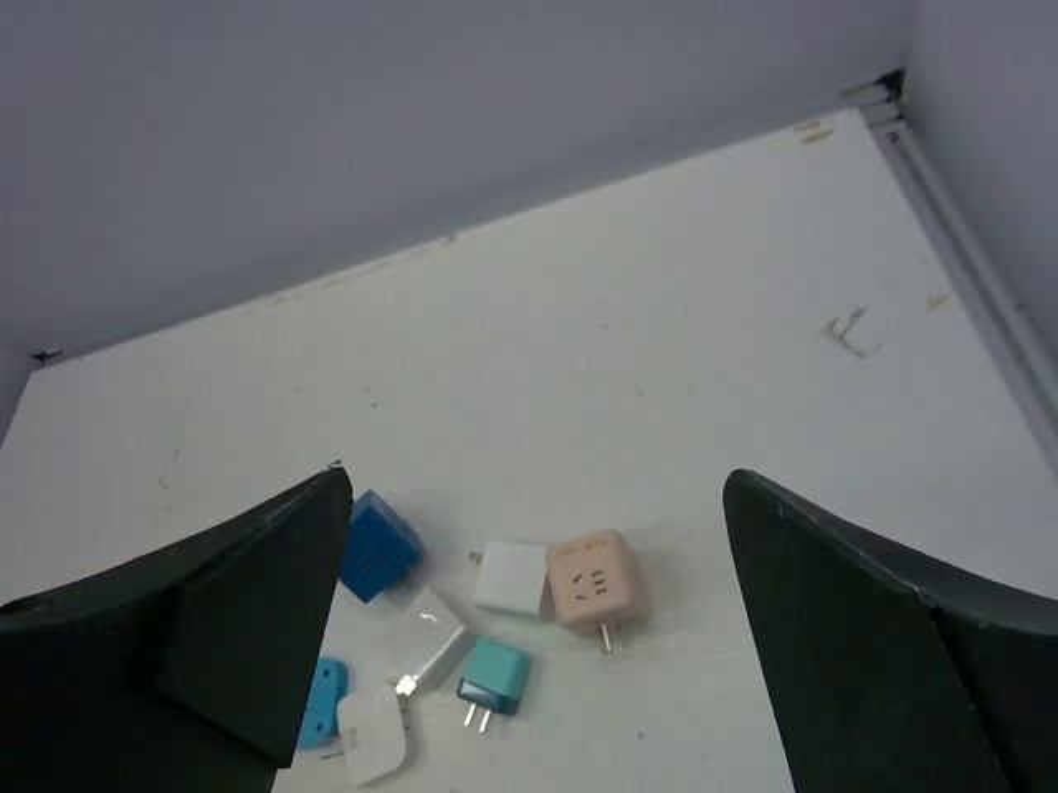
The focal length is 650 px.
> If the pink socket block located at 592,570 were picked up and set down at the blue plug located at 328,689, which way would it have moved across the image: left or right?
left
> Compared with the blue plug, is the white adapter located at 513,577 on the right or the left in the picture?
right
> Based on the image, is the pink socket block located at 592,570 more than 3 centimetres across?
yes
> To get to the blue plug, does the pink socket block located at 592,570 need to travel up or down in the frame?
down
